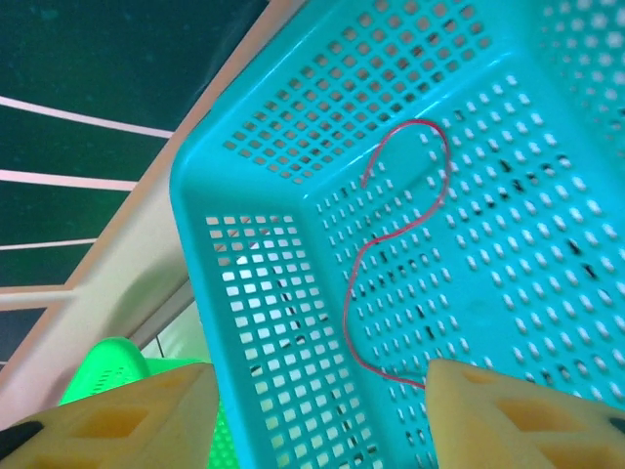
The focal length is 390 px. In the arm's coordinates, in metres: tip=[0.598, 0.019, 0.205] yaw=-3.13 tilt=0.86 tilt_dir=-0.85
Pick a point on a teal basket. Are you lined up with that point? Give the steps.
Teal basket: pixel (506, 283)
Where the gripper would land, going straight down: (499, 326)
Gap right in the image ≈ 0.006 m
Gap up in the image ≈ 0.025 m
Image right, in the arm's axes = (cos(yaw), sin(yaw)) = (cos(-3.13), sin(-3.13)) = (-1.000, -0.012)
Image up, in the arm's axes = (-sin(yaw), cos(yaw)) = (0.012, -1.000)
Move = gap right · image right + gap up · image up = 0.006 · (-1.000, -0.012) + 0.025 · (0.012, -1.000) = (-0.006, -0.025) m
Goal = tip + move = (0.598, 0.019) + (-0.006, -0.025) = (0.592, -0.006) m
Distance to move = √((-0.006)² + (-0.025)²) = 0.026 m
Lined up (within 0.02 m)? 0.026 ≥ 0.02, so no
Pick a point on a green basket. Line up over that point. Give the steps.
Green basket: pixel (113, 363)
Where the gripper would land, going straight down: (499, 326)
Gap right in the image ≈ -0.308 m
Gap up in the image ≈ -0.038 m
Image right, in the arm's axes = (cos(yaw), sin(yaw)) = (cos(-3.13), sin(-3.13)) = (-1.000, -0.012)
Image up, in the arm's axes = (-sin(yaw), cos(yaw)) = (0.012, -1.000)
Move = gap right · image right + gap up · image up = -0.308 · (-1.000, -0.012) + (-0.038) · (0.012, -1.000) = (0.308, 0.042) m
Goal = tip + move = (0.598, 0.019) + (0.308, 0.042) = (0.906, 0.061) m
Distance to move = √(0.308² + 0.042²) = 0.311 m
Lined up already (within 0.02 m)? 0.311 ≥ 0.02, so no
